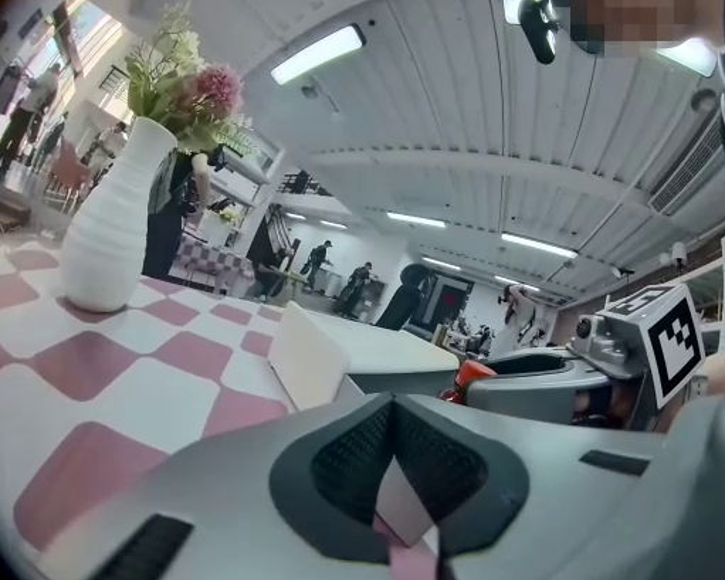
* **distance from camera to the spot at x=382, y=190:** 407 cm
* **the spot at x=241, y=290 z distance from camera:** 189 cm
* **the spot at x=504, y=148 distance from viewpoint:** 175 cm
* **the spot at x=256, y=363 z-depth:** 25 cm
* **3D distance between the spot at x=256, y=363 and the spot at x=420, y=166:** 334 cm
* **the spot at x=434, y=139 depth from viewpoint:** 218 cm
